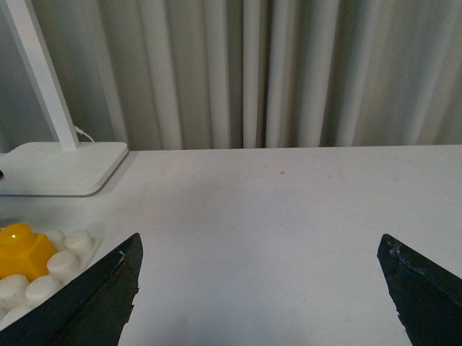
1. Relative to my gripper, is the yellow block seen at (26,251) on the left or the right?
left
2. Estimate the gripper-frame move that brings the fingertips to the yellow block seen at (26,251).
left: 192 millimeters, then down: 116 millimeters, then forward: 110 millimeters
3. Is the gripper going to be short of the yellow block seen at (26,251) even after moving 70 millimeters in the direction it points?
yes
